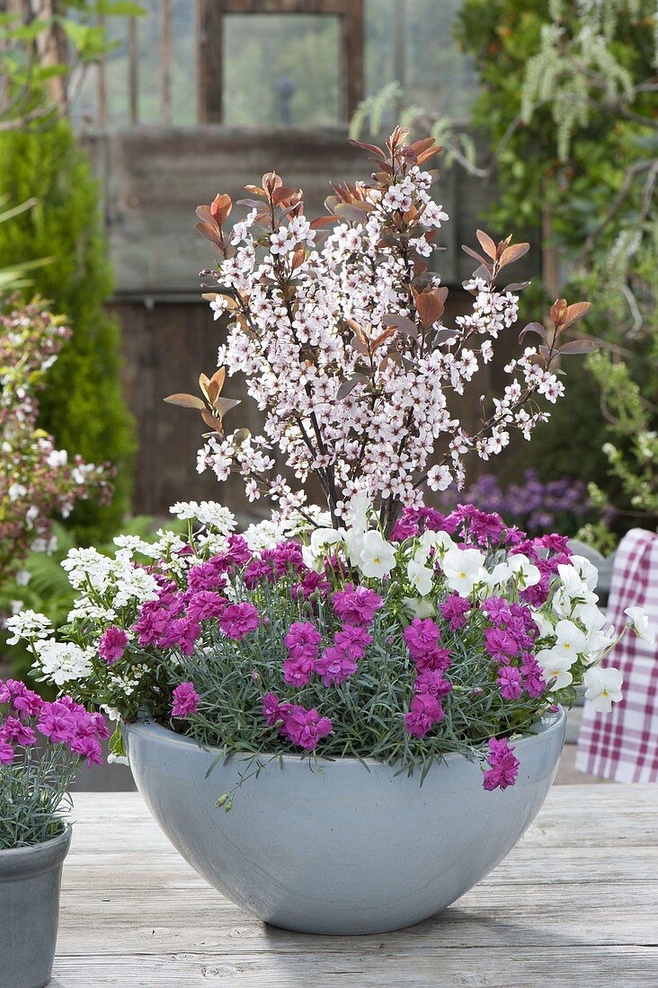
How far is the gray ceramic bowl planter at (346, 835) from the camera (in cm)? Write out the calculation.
Opposite edges: (129, 766), (562, 752)
True size ~ 35.2 cm
Size in pixels = sqrt((562 - 129)**2 + (766 - 752)**2) = 433 px
Focal length ~ 2710 px
Depth = focal length * true size / size in pixels = 2710 * 35.2 / 433 = 220.3 cm
